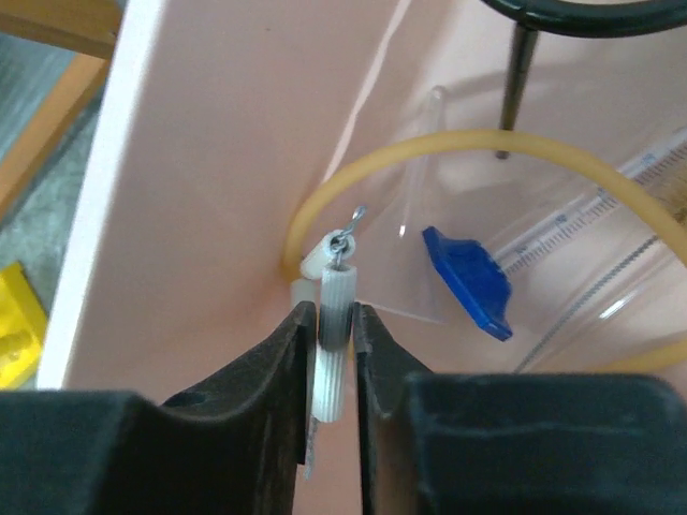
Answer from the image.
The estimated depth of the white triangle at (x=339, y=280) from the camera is 13.8 centimetres.
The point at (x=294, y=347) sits 10.7 centimetres from the camera.
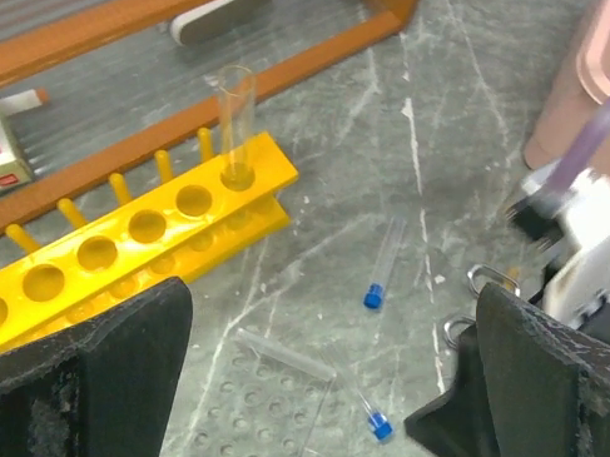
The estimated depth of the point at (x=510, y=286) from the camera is 44.7 centimetres.
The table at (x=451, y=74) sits 52.0 centimetres from the camera.
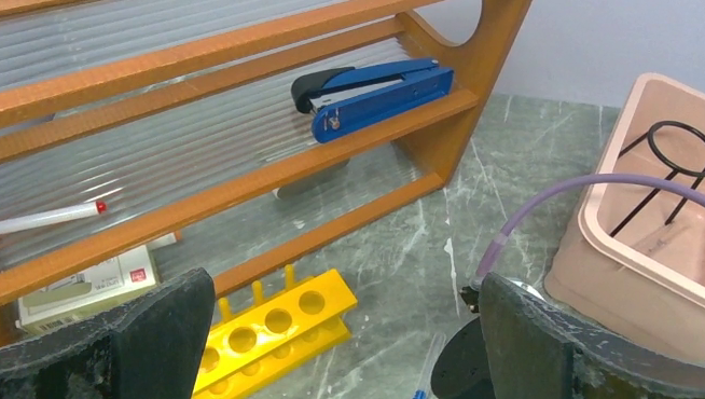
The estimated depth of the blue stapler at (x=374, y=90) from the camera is 41.9 centimetres.
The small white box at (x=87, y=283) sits 42.1 centimetres from the camera.
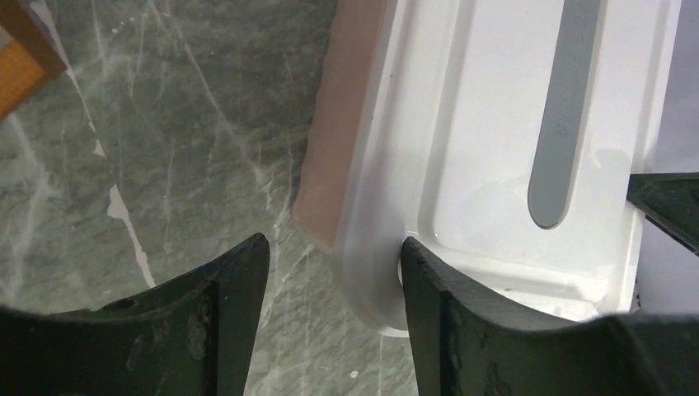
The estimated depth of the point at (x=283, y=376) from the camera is 28.0 centimetres.
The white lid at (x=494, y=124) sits 17.0 centimetres from the camera.
